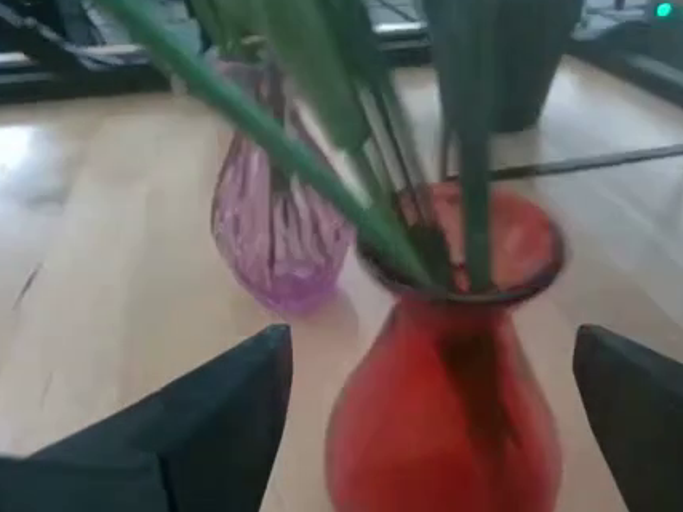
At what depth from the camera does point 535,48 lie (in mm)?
346

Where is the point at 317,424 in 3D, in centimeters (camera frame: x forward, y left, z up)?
(19.0, 0.8, -6.1)

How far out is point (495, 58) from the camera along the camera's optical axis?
35.3 centimetres

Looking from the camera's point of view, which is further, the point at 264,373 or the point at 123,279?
the point at 123,279

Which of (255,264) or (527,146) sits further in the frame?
(527,146)

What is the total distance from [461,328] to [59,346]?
0.194 meters

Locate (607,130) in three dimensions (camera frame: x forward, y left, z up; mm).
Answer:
(382, -204, 97)

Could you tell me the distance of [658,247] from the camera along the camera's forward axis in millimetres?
264

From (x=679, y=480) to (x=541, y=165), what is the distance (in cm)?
30.0

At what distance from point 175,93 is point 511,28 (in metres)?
0.298

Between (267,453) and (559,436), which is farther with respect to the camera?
(559,436)

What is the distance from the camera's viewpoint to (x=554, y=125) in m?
0.394

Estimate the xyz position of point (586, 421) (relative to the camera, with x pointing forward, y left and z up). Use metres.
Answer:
(0.183, -0.091, -0.061)

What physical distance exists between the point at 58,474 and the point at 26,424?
0.187 metres

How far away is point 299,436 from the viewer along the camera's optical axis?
0.613 ft

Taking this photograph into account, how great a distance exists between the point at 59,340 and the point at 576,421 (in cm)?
21.5

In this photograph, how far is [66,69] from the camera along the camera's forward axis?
0.484 metres

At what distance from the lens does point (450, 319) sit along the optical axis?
0.330ft

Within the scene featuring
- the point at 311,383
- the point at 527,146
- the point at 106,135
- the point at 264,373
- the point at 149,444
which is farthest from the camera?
the point at 106,135

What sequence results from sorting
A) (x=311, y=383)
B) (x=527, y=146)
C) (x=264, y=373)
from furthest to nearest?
(x=527, y=146), (x=311, y=383), (x=264, y=373)

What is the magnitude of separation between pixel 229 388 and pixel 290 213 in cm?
13.0

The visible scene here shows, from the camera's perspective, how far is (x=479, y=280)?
99 mm

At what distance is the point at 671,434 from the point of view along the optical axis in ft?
0.239
